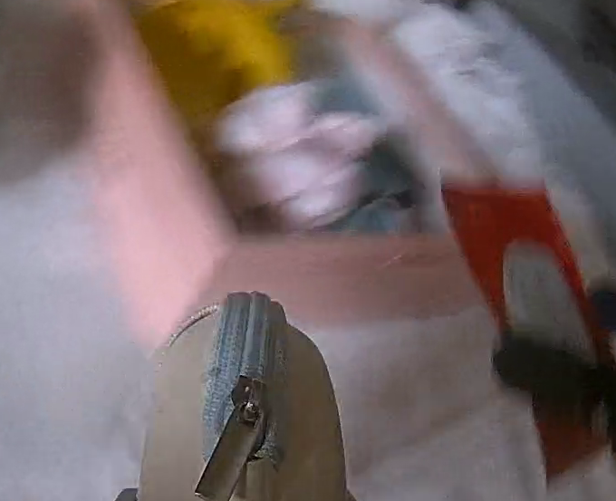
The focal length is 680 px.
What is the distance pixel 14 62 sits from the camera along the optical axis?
0.35m

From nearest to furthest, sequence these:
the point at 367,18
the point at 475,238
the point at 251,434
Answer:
the point at 251,434
the point at 475,238
the point at 367,18

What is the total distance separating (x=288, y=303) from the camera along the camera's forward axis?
0.28 metres

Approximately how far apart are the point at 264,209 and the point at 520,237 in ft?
0.41

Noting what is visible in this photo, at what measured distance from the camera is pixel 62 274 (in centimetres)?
27.8

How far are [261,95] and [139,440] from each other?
0.527ft

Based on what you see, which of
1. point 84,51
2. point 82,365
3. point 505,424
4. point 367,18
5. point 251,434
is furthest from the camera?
point 367,18

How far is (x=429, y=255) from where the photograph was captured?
31.2cm

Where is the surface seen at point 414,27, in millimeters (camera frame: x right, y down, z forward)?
(84, -173, 503)

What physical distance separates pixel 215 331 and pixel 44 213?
22.2cm

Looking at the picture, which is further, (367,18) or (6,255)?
(367,18)

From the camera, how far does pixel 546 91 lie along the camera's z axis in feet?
1.50

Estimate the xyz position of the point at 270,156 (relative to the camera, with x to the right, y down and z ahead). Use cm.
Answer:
(-1.5, -3.9, 28.1)

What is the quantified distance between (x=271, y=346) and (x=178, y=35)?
0.30 metres

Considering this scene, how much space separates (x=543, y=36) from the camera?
46.3 cm

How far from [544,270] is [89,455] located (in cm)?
17.0

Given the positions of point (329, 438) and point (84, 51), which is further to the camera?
point (84, 51)

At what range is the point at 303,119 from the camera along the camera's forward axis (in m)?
0.30

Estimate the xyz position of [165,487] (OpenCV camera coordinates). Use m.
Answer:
(-0.020, 0.034, 0.092)

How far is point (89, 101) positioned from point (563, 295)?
0.772 feet

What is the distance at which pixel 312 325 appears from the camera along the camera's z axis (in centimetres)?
31.4

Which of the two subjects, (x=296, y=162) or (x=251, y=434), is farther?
(x=296, y=162)

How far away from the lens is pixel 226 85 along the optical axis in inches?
14.33
